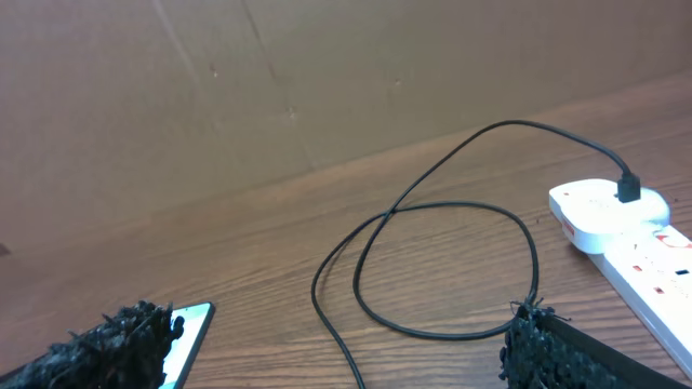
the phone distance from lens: 0.42 m.
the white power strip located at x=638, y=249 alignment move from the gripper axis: 0.24 m to the right / 0.09 m down.
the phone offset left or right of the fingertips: 0.18 m to the left.
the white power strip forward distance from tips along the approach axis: 0.17 m.
